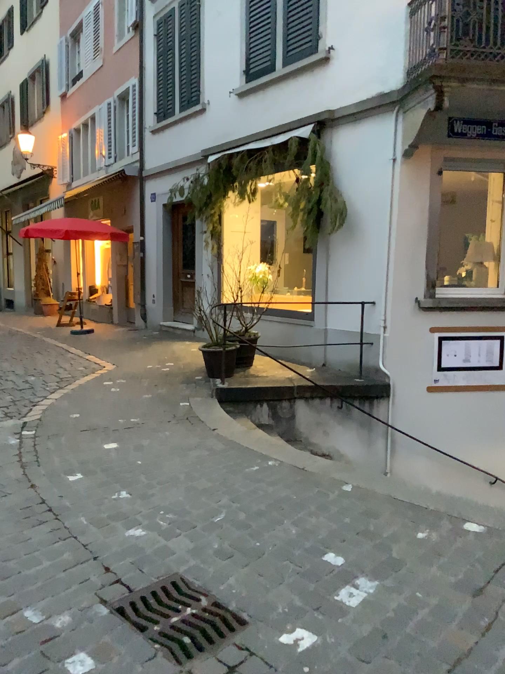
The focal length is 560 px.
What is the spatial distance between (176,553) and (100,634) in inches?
24.7

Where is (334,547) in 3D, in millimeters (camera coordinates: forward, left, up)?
(2738, -406, -1071)

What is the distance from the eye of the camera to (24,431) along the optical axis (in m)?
4.45

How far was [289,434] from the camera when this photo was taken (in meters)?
4.47

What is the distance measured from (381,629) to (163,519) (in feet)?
4.33

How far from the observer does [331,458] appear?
3.94 m

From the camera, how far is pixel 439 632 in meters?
2.13

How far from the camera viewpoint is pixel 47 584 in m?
2.42

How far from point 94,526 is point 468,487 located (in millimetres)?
2154

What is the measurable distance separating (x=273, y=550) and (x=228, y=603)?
1.41ft

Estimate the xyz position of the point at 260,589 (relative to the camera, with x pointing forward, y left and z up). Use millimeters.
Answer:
(2438, -39, -1138)

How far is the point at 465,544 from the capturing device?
2727mm

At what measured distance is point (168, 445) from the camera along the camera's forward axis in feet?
13.8

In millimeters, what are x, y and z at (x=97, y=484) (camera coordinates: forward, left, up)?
(3467, 960, -963)

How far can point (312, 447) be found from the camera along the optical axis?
4.18 metres

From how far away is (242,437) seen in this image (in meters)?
4.42
